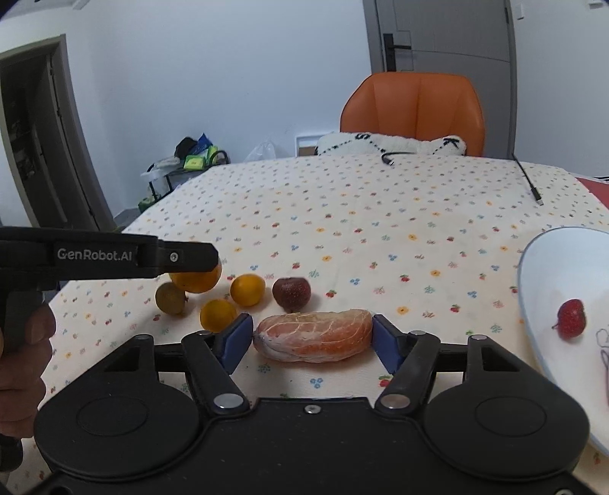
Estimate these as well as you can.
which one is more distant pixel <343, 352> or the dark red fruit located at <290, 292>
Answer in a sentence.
Between pixel <343, 352> and the dark red fruit located at <290, 292>, the greater distance from the camera belongs to the dark red fruit located at <290, 292>.
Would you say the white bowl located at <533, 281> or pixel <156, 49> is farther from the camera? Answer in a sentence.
Looking at the white bowl located at <533, 281> and pixel <156, 49>, the one further back is pixel <156, 49>.
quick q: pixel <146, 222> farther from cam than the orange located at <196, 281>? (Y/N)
Y
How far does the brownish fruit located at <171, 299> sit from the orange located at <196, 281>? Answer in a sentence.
The straight-line distance between the orange located at <196, 281> and the brownish fruit located at <171, 299> is 0.036 m.
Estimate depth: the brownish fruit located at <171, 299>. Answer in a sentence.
The distance from the camera to the brownish fruit located at <171, 299> comes out to 0.192 m.
